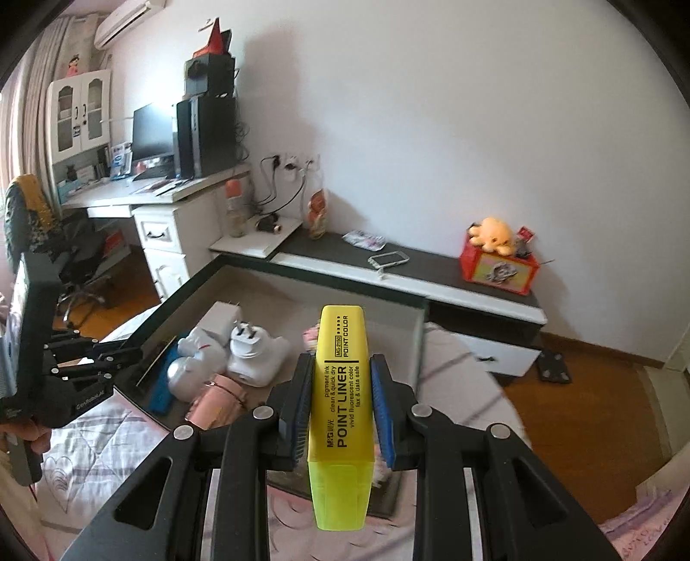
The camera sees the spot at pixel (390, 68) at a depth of 30.9in.
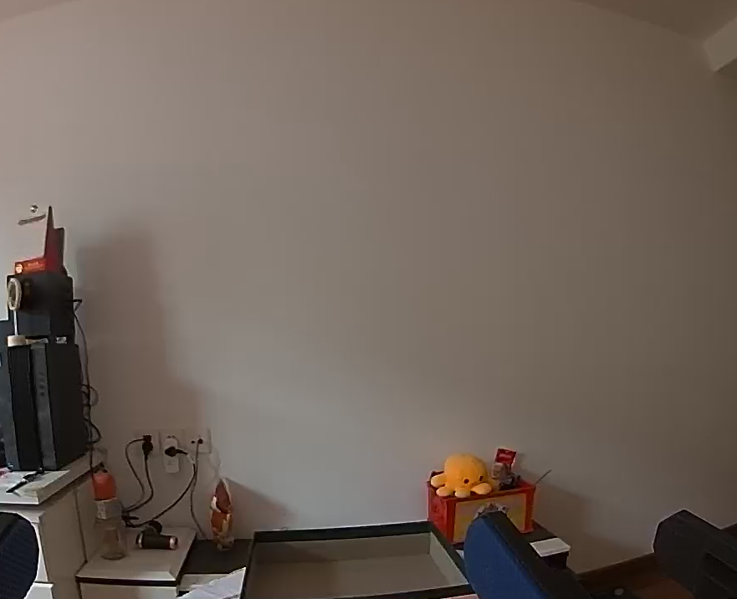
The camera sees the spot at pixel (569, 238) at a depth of 74.8in.
